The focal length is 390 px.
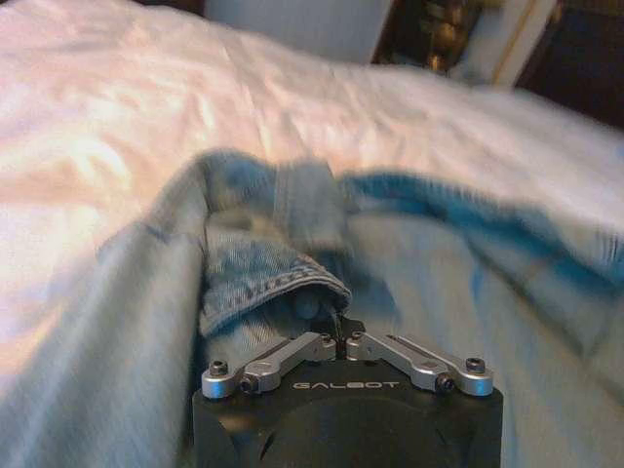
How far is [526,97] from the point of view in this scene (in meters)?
1.720

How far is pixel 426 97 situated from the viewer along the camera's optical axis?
1.201 meters

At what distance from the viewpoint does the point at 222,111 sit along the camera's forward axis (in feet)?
1.901

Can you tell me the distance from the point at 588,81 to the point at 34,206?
214.5 cm

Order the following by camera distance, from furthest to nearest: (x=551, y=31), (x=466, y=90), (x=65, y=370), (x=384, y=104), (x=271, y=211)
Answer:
1. (x=551, y=31)
2. (x=466, y=90)
3. (x=384, y=104)
4. (x=271, y=211)
5. (x=65, y=370)

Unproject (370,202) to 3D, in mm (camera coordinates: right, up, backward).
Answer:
(72, 47, -495)

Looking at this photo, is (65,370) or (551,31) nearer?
(65,370)

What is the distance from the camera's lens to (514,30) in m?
2.133

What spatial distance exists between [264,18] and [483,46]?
5.644ft

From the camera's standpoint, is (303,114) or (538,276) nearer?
(538,276)

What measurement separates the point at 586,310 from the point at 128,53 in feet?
2.648

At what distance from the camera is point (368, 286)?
34.7 cm

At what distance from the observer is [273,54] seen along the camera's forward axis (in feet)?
3.870

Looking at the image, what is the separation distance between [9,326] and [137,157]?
247 millimetres

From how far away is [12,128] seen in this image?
38.7 centimetres

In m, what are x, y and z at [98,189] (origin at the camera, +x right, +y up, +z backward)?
(-0.202, 0.046, -0.360)

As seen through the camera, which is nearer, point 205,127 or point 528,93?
point 205,127

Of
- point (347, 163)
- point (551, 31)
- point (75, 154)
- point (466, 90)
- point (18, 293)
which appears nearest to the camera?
point (18, 293)

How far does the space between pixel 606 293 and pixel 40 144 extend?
23.74 inches

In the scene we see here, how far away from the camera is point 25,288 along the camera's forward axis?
0.245 m

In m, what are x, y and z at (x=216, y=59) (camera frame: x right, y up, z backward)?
(-0.214, 0.397, -0.847)

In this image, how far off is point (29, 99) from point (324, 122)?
0.438 metres

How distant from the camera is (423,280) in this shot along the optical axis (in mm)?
380
